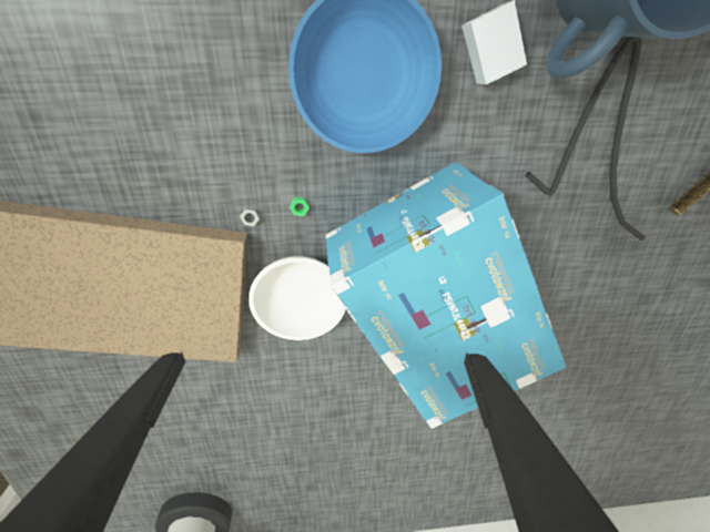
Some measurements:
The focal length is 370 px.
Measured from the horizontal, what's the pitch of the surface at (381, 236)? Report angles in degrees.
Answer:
90 degrees.
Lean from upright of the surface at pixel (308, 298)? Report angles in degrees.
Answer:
90 degrees.
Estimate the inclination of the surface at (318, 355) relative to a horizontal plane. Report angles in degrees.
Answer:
0 degrees.
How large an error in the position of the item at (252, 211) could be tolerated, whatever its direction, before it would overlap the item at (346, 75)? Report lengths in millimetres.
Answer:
82 millimeters.
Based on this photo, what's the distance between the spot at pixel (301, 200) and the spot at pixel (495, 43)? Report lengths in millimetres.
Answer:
173 millimeters.
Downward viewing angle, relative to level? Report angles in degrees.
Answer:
61 degrees.
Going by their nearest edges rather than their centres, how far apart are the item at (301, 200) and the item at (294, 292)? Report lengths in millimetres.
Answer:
34 millimeters.
